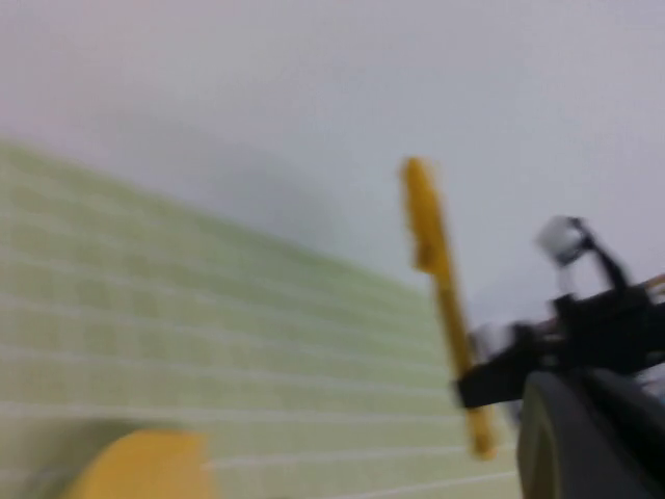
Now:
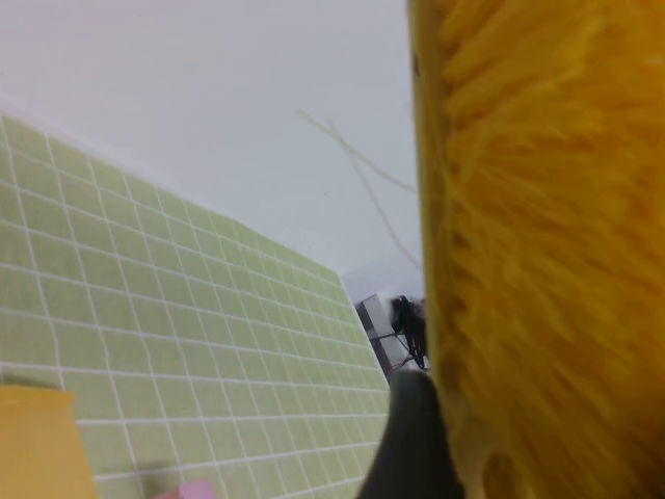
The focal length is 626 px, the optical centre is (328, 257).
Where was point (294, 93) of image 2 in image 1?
[368, 159]
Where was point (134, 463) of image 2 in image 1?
out of view
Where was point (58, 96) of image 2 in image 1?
[161, 192]
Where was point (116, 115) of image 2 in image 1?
[212, 202]
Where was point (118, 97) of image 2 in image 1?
[212, 186]
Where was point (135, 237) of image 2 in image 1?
[237, 310]
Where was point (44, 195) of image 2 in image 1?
[156, 282]
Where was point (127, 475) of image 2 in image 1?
out of view
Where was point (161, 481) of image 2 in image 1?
out of view
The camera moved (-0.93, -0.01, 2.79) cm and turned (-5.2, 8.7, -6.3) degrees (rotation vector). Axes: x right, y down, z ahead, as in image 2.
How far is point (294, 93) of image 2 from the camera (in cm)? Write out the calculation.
In image 1: (368, 159)
Lens distortion: small
Without the rotation = (368, 159) rotated by (5.2, -8.7, 6.3) degrees = (287, 100)
Disparity in x = 287 - 294 = -7 px, too small to triangulate
Depth ≈ 64.9 cm
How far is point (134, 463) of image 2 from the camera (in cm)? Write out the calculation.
In image 1: out of view, so can't triangulate
Depth ≈ 46.5 cm
